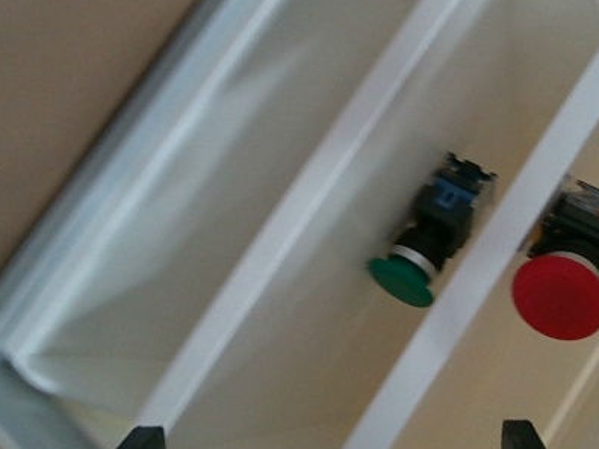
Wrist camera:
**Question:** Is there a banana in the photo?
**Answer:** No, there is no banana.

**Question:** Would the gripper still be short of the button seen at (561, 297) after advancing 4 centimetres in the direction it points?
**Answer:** yes

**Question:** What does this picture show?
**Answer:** It shows a green push button and a red push button lying in separate compartments of a pale divided tray.

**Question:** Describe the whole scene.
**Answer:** A pale tray or box is split into long compartments by light-colored dividers that run diagonally across the view. A green push button with a black and blue body lies in one compartment, and a red push button with a dark body lies in the next one to the right. The compartments on the left look empty, and a brown surface shows in the upper left corner.

